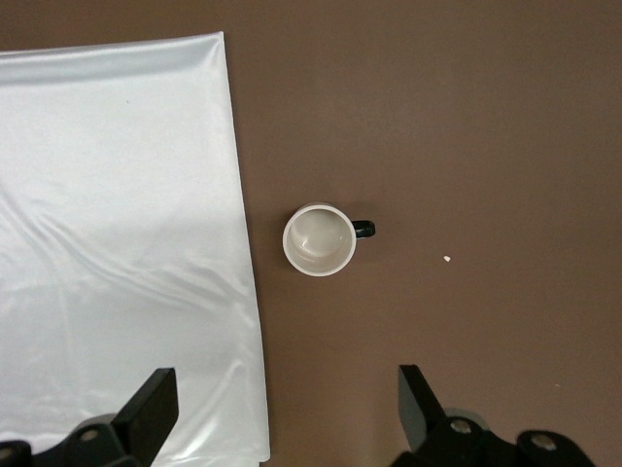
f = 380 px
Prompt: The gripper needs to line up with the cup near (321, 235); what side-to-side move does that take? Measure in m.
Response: right: 0.026

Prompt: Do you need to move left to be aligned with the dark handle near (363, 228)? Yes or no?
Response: no

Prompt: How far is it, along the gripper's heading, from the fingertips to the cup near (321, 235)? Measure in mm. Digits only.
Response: 408

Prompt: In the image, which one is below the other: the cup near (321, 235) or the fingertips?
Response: the fingertips

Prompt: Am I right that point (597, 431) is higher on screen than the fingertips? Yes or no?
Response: no

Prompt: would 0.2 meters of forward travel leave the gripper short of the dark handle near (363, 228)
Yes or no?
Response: yes

